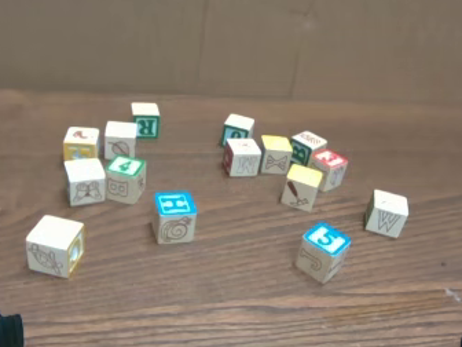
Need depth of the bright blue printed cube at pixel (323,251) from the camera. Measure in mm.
345 mm.

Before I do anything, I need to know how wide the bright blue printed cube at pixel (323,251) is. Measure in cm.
3.6 cm.

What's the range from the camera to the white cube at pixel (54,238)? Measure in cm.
31.1 cm.

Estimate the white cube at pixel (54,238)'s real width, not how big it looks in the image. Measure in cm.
4.3 cm.

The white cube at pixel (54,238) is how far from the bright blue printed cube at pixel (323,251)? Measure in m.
0.199 m.

